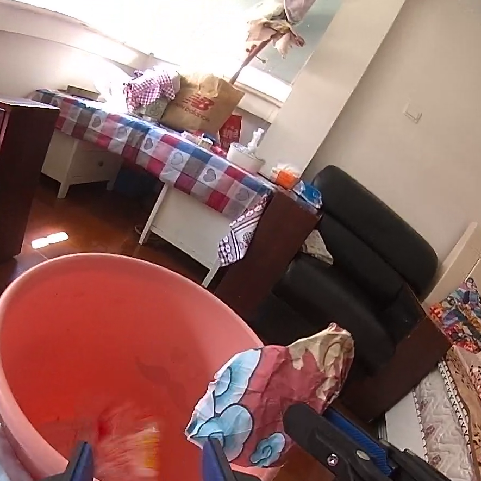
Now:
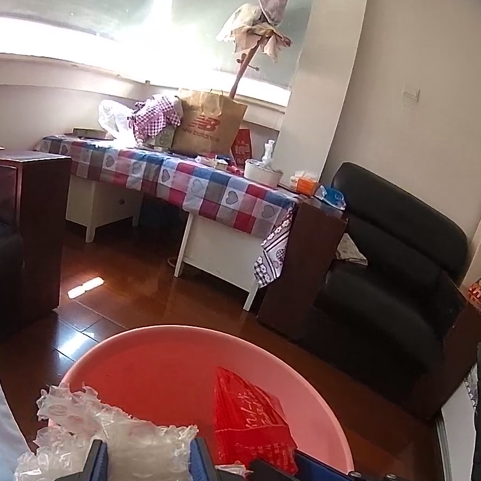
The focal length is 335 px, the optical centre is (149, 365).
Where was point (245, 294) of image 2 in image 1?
[206, 270]
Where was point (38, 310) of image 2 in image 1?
[0, 254]
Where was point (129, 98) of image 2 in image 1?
[129, 65]
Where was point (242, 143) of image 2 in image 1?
[231, 127]
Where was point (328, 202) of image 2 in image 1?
[304, 197]
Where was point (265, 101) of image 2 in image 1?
[263, 93]
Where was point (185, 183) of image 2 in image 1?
[166, 155]
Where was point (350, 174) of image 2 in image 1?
[333, 176]
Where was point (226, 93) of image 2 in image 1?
[227, 78]
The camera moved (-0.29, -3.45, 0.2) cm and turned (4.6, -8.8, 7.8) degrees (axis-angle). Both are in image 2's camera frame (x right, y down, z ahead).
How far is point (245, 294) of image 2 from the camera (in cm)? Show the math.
Match in image 1: (206, 270)
Lens distortion: small
Corrected for the turn = (206, 270) rotated by (-4.6, 8.8, -7.8) degrees = (247, 285)
Shift in y = 285 - 294 = -9 px, too small to triangulate
Estimated depth ≈ 150.5 cm
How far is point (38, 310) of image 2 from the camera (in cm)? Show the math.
Match in image 1: (0, 254)
Lens distortion: too large to triangulate
Estimated depth ≈ 105.2 cm
